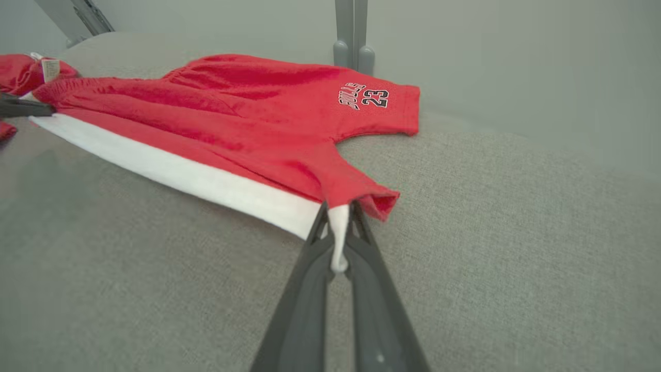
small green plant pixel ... no small green plant visible
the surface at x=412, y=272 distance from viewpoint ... 21 centimetres
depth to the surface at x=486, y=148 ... 28 centimetres
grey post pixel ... x=350, y=31
